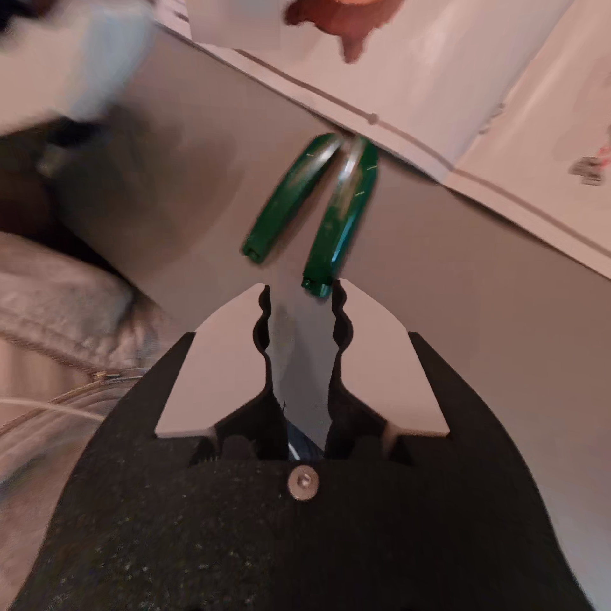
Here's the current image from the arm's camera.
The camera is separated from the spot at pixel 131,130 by 0.18 m.
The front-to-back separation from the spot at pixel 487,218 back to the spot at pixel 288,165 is 0.03 m.
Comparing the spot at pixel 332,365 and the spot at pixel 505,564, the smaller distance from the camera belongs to the spot at pixel 505,564.
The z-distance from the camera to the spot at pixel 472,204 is 0.12 m.
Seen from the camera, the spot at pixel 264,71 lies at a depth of 0.14 m.
